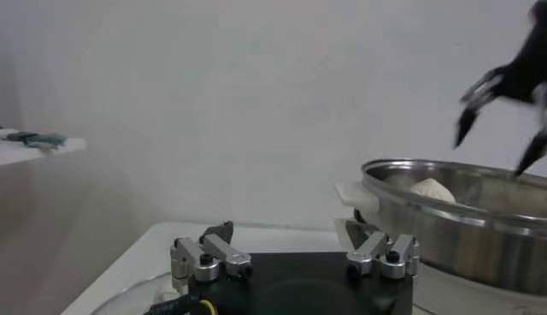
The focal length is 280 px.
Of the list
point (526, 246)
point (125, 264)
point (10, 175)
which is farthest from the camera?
point (10, 175)

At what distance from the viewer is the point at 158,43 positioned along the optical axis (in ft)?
2.049

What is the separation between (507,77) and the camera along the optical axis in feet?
1.232

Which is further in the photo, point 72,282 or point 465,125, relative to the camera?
point 72,282

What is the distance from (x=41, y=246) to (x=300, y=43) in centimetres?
83.1

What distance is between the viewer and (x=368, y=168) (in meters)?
0.445

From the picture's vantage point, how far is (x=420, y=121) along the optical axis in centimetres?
66.0

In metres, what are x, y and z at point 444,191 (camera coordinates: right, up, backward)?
(0.265, -0.049, -0.440)

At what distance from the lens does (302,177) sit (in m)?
0.687

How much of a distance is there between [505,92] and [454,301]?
0.286 meters

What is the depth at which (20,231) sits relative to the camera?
2.353 feet

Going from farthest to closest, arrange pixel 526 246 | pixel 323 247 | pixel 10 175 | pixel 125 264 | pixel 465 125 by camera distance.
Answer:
pixel 10 175
pixel 323 247
pixel 125 264
pixel 465 125
pixel 526 246

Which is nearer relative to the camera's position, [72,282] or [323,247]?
[323,247]

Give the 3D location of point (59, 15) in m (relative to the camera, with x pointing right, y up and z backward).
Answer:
(-0.478, 0.317, -0.613)

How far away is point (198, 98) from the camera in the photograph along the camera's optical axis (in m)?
0.649

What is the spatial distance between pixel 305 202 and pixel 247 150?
0.193 meters

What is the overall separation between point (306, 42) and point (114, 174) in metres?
0.555

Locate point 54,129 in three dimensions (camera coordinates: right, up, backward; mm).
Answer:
(-532, 73, -666)

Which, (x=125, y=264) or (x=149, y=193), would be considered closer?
(x=125, y=264)

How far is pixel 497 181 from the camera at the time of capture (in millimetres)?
461

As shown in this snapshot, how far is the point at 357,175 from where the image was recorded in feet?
2.249

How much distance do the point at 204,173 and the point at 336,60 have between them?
1.332ft

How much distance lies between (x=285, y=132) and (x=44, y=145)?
1.500 feet
